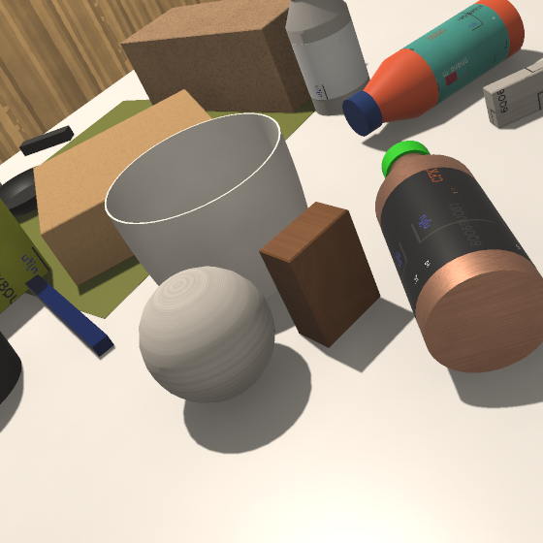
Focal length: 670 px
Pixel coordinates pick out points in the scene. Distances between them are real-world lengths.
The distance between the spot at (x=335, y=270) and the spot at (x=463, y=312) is 0.08 m.
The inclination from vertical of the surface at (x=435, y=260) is 65 deg.
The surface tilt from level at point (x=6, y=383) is 86 deg.
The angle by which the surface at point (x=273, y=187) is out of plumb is 1 deg.
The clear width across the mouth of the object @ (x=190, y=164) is 0.11 m.
